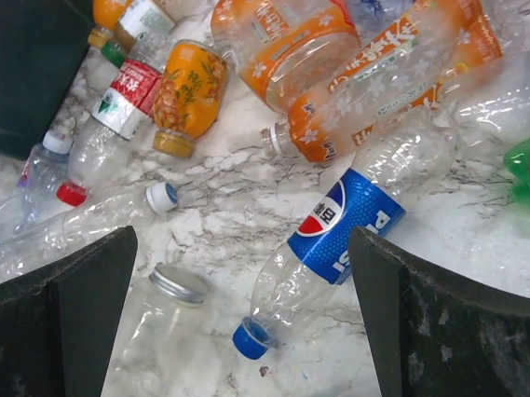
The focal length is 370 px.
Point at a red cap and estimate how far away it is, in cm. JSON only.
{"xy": [70, 193], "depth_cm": 41.8}
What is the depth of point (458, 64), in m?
0.279
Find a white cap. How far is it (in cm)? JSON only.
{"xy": [161, 195], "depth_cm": 37.6}
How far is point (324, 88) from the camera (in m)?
0.313
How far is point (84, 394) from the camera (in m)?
0.105
